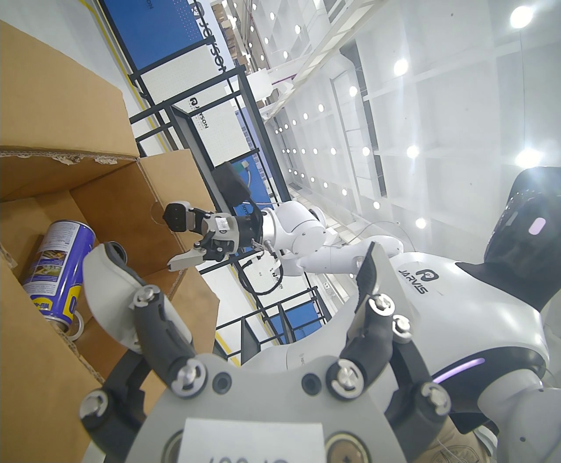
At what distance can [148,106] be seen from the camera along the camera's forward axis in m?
2.581

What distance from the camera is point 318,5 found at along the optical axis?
3770 millimetres

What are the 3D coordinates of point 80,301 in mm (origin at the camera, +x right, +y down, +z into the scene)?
(-313, 110, 332)

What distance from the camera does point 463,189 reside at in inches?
146.45

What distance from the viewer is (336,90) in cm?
491.8

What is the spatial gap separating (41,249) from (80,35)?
8.728 feet

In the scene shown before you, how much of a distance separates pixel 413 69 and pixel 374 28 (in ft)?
3.641

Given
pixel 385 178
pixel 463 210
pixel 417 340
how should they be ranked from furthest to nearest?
pixel 385 178, pixel 463 210, pixel 417 340

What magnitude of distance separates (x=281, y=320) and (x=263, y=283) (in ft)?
6.856

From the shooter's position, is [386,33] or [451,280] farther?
[386,33]

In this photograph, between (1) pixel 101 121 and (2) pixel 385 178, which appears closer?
(1) pixel 101 121

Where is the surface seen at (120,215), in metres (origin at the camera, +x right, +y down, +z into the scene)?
(-0.300, -0.040, 0.418)

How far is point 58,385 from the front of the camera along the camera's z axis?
13.5 centimetres

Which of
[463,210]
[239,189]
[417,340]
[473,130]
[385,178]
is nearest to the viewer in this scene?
[239,189]

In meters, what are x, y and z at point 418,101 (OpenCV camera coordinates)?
(2.776, -2.481, 3.684)

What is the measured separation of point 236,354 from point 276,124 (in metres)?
6.432

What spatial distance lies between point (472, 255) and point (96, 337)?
5.678 meters

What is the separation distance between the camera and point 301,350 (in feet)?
1.566

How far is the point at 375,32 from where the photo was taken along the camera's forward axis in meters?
3.652

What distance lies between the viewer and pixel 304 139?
6.491m

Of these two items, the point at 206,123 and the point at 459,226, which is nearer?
the point at 206,123

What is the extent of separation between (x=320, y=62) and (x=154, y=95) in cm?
417.3

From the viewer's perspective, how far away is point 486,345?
272 millimetres
